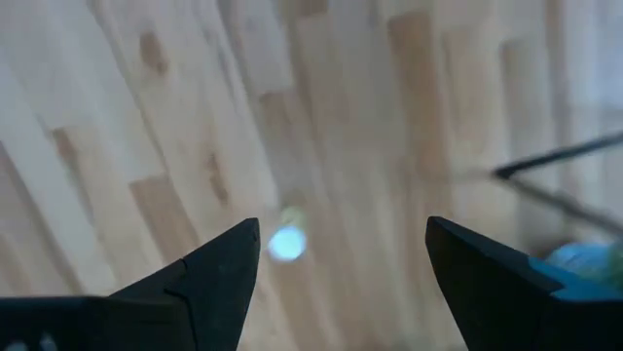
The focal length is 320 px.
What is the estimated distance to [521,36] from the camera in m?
0.272

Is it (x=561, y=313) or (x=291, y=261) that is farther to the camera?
(x=291, y=261)

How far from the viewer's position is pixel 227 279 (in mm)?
76

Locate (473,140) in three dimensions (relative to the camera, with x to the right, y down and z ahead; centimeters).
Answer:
(14.6, -3.3, 29.6)

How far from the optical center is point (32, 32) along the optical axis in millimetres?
253

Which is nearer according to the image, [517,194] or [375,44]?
[375,44]

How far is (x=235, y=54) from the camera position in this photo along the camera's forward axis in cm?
26.5

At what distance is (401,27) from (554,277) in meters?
0.249

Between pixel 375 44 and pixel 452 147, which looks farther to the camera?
pixel 452 147

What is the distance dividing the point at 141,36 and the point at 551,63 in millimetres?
355

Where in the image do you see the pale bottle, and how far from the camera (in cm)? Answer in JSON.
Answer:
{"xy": [287, 245], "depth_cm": 24.9}

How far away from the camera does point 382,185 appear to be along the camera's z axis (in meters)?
0.304

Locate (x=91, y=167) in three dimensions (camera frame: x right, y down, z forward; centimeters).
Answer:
(-20.6, -0.8, 28.5)

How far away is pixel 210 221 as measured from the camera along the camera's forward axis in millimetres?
306

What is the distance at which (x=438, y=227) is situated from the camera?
98mm

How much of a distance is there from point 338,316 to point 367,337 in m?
0.046

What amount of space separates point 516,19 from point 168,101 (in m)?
0.307

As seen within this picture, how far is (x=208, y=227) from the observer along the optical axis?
0.307m
